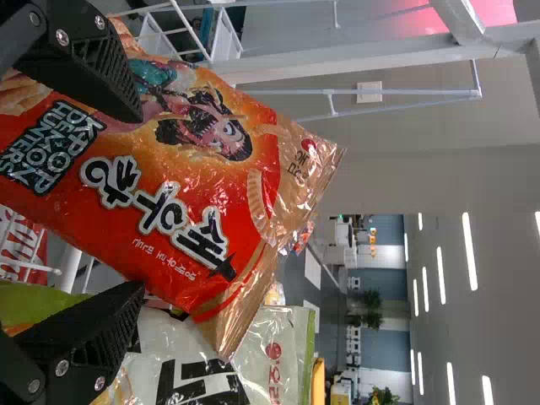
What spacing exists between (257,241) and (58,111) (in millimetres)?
134

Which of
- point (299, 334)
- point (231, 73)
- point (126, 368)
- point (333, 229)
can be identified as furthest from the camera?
point (333, 229)

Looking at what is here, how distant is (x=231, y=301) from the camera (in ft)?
0.585

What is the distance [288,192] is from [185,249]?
75mm

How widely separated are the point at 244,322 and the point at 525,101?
163.6 centimetres

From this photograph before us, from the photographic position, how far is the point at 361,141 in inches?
61.08

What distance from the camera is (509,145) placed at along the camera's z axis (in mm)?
1338

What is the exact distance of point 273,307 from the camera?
21.8cm

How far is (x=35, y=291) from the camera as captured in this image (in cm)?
18.2

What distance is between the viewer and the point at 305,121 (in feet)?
5.317

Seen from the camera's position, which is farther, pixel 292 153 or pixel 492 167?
pixel 492 167

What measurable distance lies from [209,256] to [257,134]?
0.288ft

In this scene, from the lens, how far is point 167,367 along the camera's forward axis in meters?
0.165

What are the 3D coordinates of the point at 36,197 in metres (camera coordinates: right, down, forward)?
(-0.124, -0.001, 0.173)

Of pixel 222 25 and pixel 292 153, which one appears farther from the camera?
pixel 222 25

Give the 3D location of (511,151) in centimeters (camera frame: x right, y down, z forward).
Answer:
(99.1, -20.5, 137.2)

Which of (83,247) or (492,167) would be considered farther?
(492,167)

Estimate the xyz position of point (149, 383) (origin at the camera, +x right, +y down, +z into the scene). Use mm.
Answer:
(-60, 89, 160)

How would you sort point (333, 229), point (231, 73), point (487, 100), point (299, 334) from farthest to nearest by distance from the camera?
point (333, 229)
point (487, 100)
point (231, 73)
point (299, 334)

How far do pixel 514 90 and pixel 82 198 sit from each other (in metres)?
1.697

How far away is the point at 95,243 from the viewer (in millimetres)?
177

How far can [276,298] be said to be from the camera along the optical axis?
4.165 ft

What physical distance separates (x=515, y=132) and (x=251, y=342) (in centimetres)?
155.3
